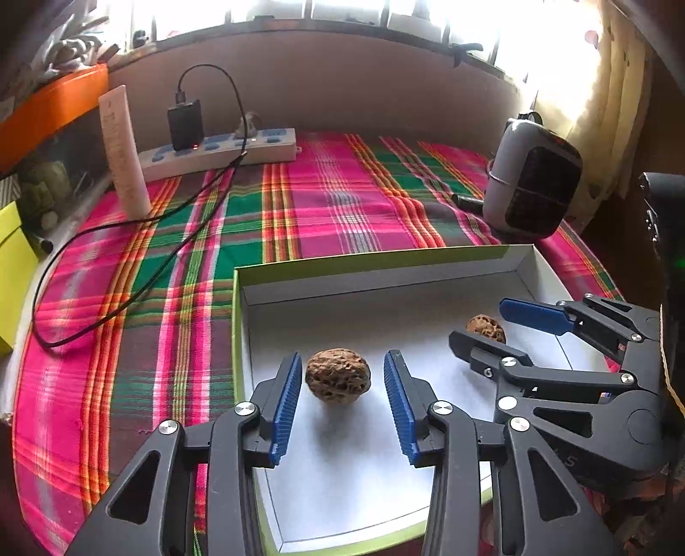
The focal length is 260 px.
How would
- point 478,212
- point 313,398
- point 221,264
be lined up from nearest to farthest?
point 313,398 → point 221,264 → point 478,212

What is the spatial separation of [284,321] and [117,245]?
0.654 ft

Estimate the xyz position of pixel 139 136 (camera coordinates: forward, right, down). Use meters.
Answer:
(0.312, -0.370, -0.282)

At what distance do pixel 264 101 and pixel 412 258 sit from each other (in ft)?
1.328

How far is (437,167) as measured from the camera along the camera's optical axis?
0.356 meters

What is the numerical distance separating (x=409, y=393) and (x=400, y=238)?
0.163 m

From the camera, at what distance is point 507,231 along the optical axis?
0.251 m

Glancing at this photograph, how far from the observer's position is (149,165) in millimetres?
254

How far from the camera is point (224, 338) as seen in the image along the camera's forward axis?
5.87 inches

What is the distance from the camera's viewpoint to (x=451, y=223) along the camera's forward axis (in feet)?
0.832

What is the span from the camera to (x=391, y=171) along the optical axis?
31.8 cm

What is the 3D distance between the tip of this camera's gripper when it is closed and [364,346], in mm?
28

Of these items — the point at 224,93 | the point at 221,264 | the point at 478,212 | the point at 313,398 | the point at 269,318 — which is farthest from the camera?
the point at 224,93

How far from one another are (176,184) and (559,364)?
0.443 metres

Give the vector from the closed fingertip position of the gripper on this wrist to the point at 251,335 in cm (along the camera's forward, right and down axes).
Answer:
(2.1, -5.4, -0.8)

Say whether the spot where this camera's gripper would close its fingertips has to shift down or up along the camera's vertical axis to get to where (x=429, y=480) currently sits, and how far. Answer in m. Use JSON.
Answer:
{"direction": "down", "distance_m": 0.065}

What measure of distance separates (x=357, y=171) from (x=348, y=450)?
0.298m

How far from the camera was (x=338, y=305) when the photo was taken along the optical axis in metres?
0.172

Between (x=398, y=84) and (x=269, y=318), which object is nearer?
(x=269, y=318)

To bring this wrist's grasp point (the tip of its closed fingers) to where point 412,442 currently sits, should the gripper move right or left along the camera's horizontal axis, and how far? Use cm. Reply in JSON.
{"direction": "right", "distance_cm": 2.1}

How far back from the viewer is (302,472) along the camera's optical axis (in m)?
0.107

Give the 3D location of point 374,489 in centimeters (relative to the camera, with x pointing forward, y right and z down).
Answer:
(10.4, 1.6, 9.9)

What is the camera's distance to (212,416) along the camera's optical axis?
119mm

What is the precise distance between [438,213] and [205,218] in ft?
0.773

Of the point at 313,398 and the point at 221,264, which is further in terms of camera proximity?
the point at 221,264

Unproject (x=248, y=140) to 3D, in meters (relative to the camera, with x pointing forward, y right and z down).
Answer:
(0.295, -0.125, -0.201)

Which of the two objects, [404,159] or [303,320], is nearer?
[303,320]
